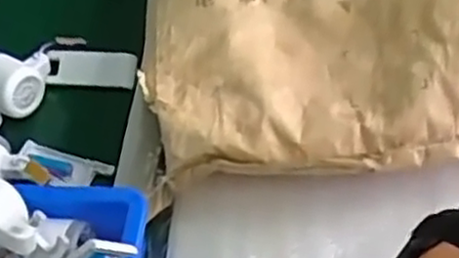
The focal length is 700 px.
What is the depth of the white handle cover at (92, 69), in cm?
77.2
